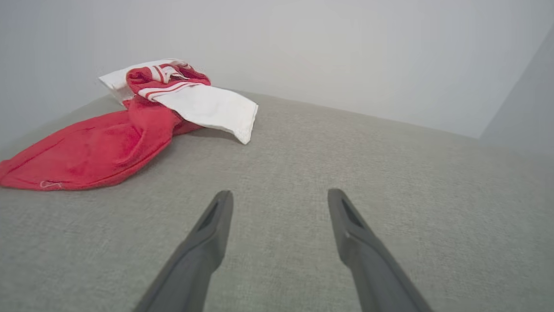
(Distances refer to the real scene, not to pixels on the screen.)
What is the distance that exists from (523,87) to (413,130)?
0.494 metres

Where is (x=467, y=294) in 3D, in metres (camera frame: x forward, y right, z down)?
(0.191, 0.160, 0.117)

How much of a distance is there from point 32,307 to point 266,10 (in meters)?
0.647

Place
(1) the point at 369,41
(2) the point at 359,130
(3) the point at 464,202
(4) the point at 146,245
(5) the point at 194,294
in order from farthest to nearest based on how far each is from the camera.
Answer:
(1) the point at 369,41, (2) the point at 359,130, (3) the point at 464,202, (4) the point at 146,245, (5) the point at 194,294

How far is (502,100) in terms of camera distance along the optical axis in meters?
0.633

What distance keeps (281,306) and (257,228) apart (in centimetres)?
6.6

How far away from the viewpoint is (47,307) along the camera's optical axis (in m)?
0.159

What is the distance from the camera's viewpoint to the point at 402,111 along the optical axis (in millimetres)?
684

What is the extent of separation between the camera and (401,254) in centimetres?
21.3

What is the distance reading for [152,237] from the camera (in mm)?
204

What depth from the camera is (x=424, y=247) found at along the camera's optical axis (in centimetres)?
22.0

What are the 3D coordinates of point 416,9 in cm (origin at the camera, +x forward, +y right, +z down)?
(54.8, 32.8, -34.7)

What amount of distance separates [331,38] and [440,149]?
15.32 inches

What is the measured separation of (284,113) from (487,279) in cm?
33.0

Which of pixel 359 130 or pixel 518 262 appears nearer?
pixel 518 262

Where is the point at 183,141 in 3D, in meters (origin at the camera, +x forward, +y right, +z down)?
(0.308, -0.118, -0.019)

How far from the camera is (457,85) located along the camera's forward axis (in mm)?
627

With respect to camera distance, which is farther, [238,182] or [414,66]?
[414,66]

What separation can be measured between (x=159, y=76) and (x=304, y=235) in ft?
0.880

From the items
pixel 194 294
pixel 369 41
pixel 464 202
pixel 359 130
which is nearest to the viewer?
pixel 194 294

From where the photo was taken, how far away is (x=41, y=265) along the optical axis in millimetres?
178

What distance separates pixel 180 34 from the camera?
636 mm

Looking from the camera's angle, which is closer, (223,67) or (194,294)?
(194,294)
